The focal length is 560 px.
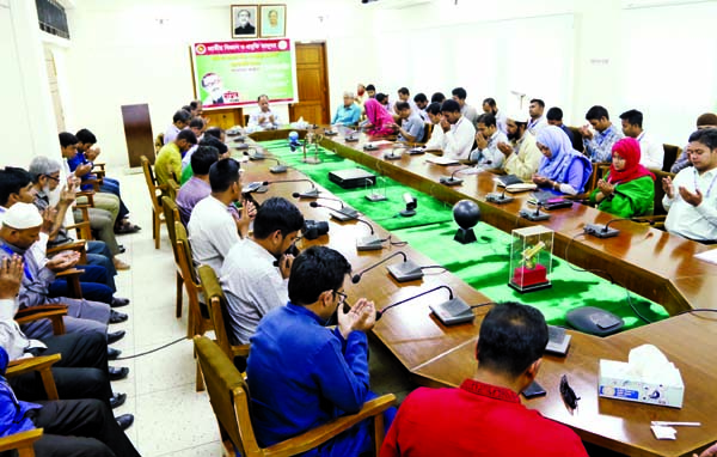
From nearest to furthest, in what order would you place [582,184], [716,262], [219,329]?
[219,329]
[716,262]
[582,184]

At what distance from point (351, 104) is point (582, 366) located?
697 cm

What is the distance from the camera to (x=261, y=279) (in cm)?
216

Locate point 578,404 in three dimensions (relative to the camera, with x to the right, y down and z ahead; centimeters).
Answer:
(61, 48, 154)

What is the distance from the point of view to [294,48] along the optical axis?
10008 mm

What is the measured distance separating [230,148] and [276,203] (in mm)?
4100

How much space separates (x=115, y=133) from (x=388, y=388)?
8.28m

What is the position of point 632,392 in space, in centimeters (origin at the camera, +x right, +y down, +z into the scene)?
(75, 45, 154)

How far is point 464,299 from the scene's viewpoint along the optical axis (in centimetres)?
220

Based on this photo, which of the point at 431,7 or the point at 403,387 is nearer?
the point at 403,387

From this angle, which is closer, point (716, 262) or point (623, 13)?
point (716, 262)

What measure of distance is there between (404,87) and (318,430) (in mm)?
8089

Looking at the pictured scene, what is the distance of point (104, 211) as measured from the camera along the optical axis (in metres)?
4.64

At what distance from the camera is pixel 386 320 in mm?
2076

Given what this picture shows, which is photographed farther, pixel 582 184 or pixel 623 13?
pixel 623 13

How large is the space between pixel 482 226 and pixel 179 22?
7.78 metres

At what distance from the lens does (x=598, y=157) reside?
5293 mm

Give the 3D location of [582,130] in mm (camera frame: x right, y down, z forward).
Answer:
(2186, -950, 5484)

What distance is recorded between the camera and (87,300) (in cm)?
300

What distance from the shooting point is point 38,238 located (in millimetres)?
2902

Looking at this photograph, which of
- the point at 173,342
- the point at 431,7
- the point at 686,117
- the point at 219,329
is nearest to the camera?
the point at 219,329

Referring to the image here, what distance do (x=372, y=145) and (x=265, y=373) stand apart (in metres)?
4.34

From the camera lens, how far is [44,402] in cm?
198
